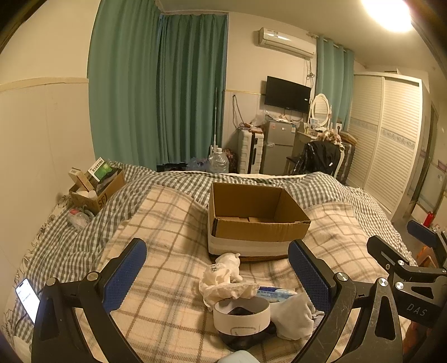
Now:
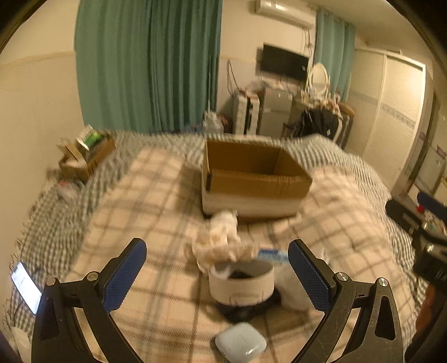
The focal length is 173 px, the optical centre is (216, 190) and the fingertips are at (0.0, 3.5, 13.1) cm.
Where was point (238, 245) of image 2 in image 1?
[240, 285]
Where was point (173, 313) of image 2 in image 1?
[182, 341]
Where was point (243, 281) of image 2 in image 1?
[242, 316]
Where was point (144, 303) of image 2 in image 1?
[156, 332]
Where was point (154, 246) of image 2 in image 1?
[164, 283]
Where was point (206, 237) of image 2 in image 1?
[212, 277]
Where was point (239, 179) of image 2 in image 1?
[242, 225]
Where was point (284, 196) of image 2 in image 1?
[284, 237]
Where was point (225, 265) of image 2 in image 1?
[227, 302]
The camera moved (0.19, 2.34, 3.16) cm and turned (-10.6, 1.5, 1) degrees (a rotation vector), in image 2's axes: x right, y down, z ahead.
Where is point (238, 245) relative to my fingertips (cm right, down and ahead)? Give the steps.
Same point in image 1: (240, 285)
Lens distortion: too large to triangulate
Depth by eye ~ 21.3 cm
Right of the camera ~ 2.8 cm
Down from the camera ~ 7.1 cm
Offset = (right, down, depth) - fingertips = (2.8, 7.1, 21.3) - (0.0, 3.5, 13.1) = (2.8, 3.6, 8.2) cm
Between the fingers? no
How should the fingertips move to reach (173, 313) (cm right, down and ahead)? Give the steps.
Same point in image 1: (182, 341)
Lens distortion: too large to triangulate
Depth by eye ~ 15.0 cm
Right of the camera ~ -4.7 cm
Down from the camera ~ 13.4 cm
Offset = (right, down, depth) - fingertips = (-4.7, 13.4, 15.0) - (0.0, 3.5, 13.1) = (-4.7, 9.9, 1.9) cm
Between the fingers? no
